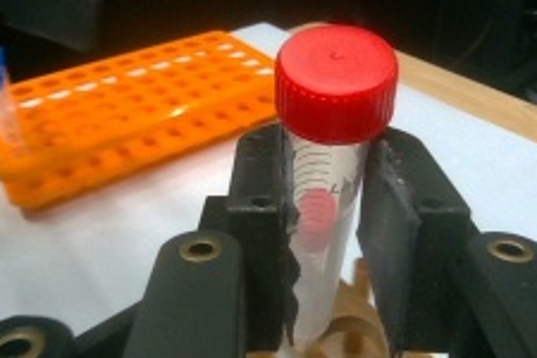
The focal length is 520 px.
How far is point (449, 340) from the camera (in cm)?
7.9
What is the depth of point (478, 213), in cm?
36.1
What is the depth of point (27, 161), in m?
0.34
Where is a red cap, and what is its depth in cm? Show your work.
Location: (335, 65)
Edges: (275, 85), (394, 85)
Size in the image = 394 - 275 = 119 px
True size ≈ 1.7 cm
Depth = focal length · true size / size in the image = 520 · 1.7 / 119 = 7.4 cm
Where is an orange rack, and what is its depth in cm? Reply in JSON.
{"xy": [120, 113], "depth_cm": 39.1}
